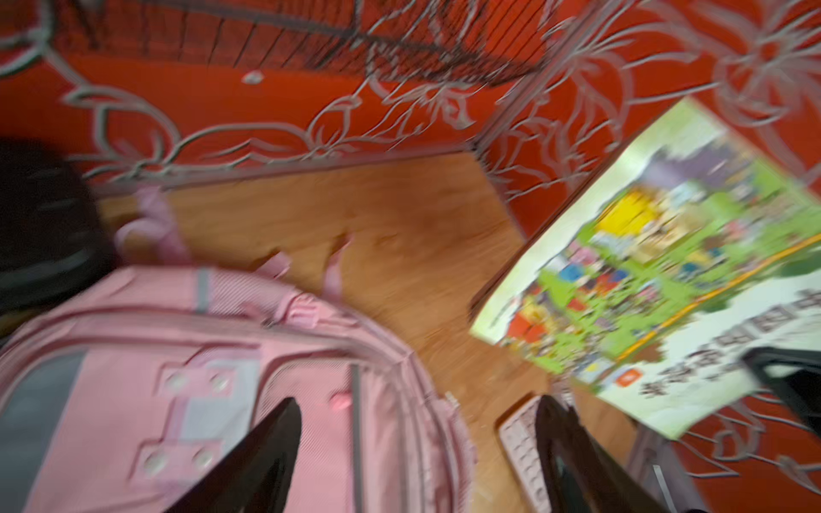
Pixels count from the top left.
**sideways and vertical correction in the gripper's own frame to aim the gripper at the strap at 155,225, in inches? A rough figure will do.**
12 inches left, then 2 inches down

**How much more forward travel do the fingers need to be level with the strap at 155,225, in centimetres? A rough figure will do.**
~26 centimetres

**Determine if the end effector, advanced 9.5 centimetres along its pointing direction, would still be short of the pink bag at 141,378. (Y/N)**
Y

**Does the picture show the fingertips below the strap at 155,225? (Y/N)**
Y

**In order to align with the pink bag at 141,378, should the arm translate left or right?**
left

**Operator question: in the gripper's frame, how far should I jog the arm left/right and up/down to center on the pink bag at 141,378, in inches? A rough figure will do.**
10 inches left, then 5 inches down

